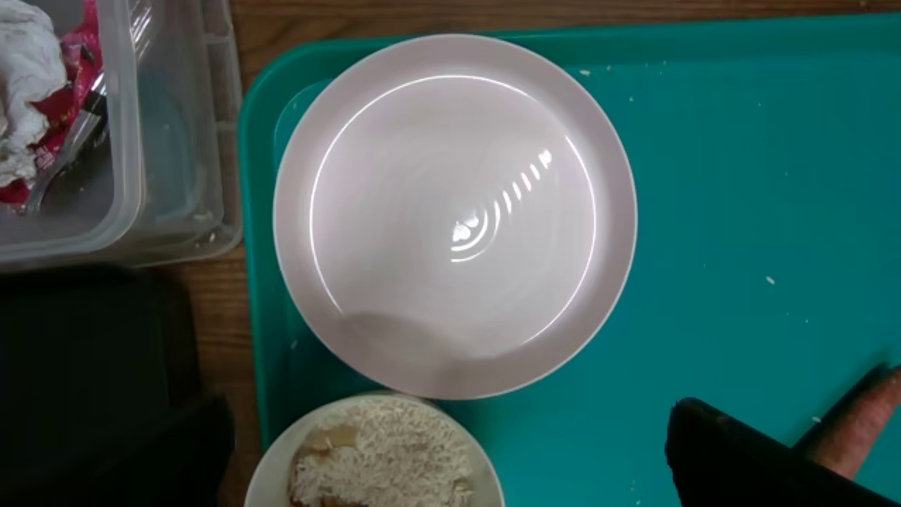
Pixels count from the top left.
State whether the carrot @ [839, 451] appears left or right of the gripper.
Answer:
Right
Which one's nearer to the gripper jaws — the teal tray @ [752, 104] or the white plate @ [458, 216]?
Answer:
The white plate
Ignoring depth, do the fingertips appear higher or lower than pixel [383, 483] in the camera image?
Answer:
Higher
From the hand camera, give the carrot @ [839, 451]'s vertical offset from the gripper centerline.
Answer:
Down 13.3 centimetres
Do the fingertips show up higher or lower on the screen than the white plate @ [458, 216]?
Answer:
Lower
